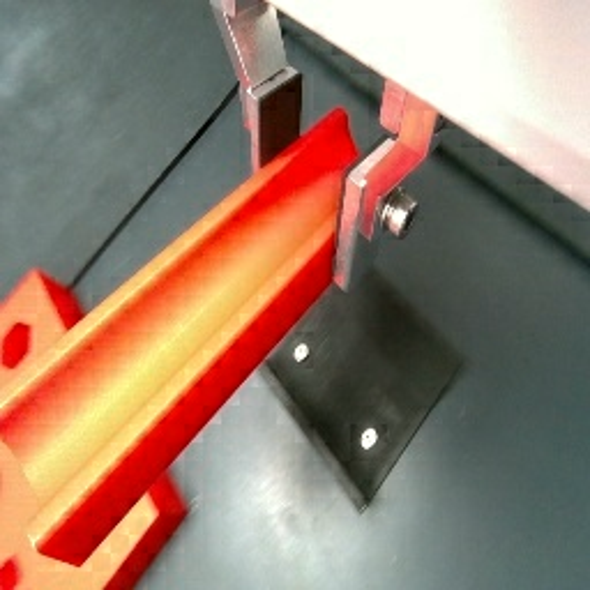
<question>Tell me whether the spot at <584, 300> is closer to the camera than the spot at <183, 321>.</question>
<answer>no</answer>
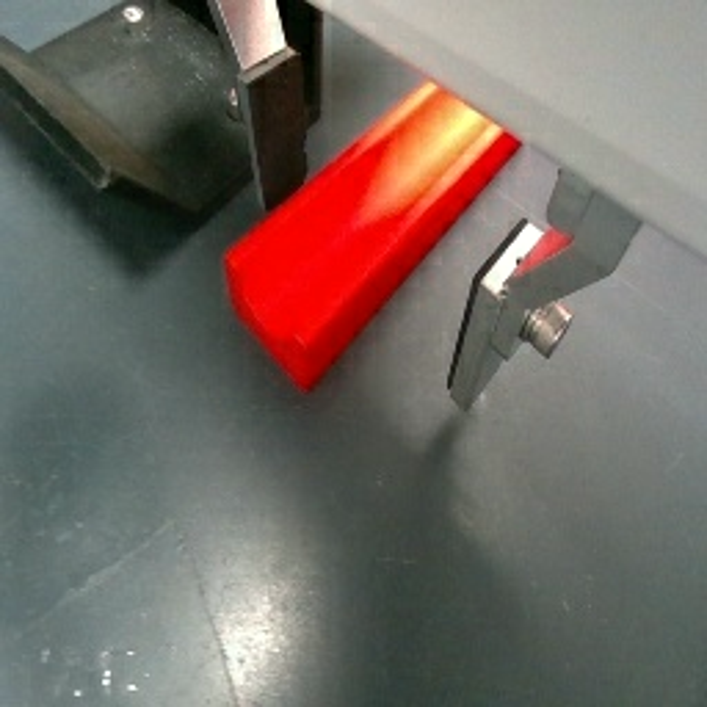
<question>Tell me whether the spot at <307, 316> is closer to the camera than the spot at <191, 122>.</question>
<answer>yes</answer>
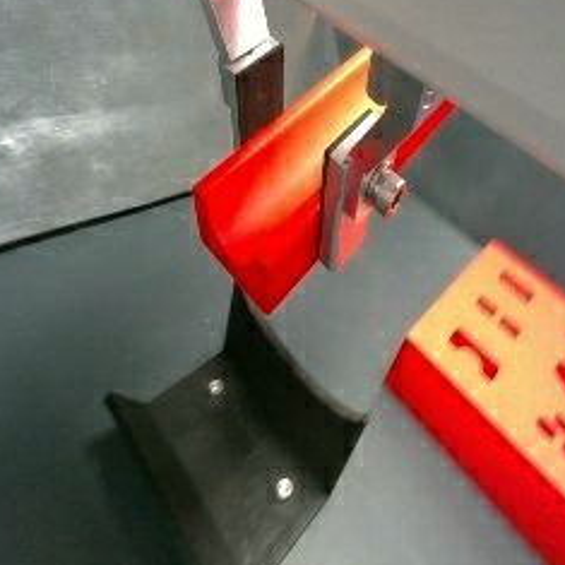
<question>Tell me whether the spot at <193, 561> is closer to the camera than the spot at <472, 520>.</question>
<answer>yes</answer>
